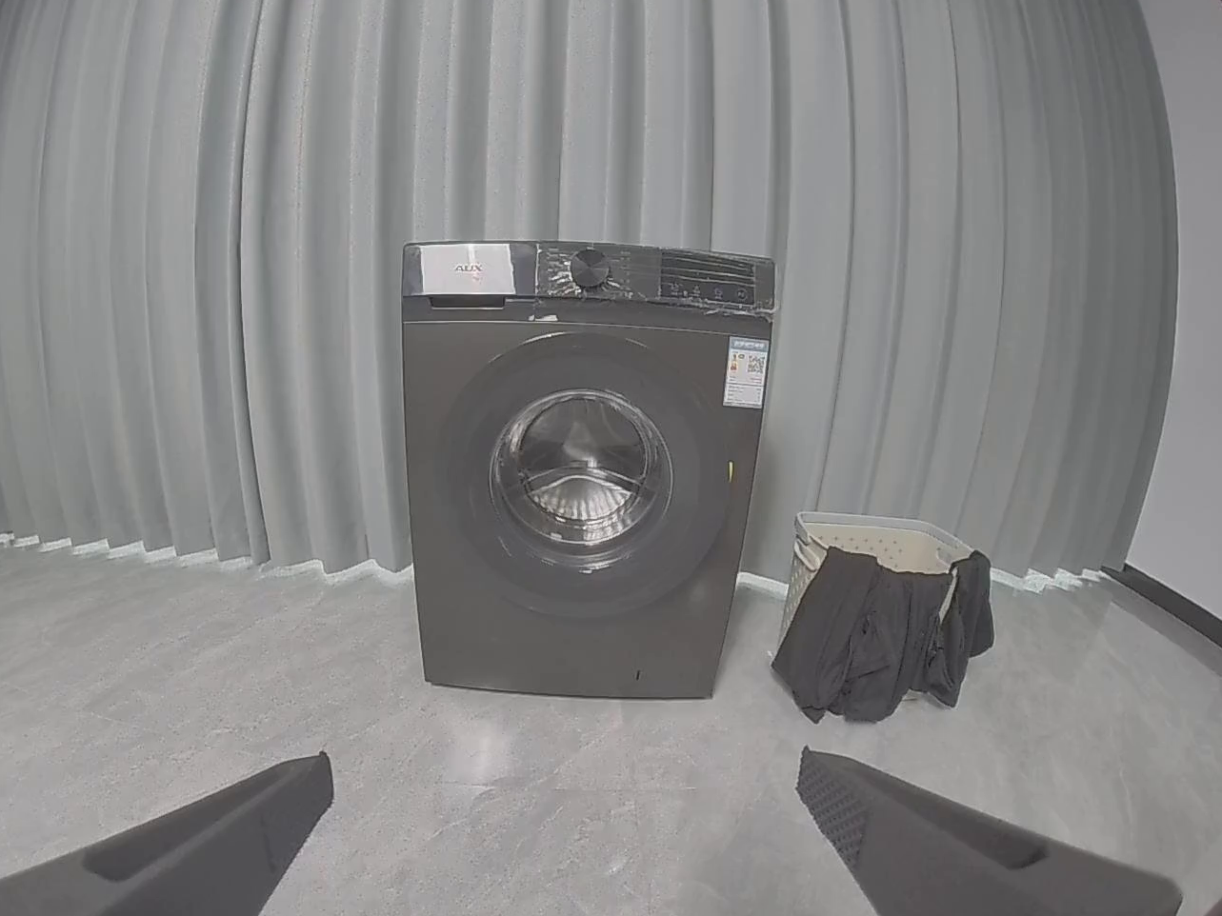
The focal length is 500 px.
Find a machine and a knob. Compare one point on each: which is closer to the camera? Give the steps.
Machine: at (584, 388), depth ≈ 77.1 cm
Knob: at (590, 271), depth ≈ 70.0 cm
Compare the depths: 70.0 < 77.1
Answer: knob
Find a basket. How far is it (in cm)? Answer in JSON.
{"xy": [908, 546], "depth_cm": 105.4}
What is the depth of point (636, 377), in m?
0.764
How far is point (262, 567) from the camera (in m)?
1.461
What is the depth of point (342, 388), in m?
1.328
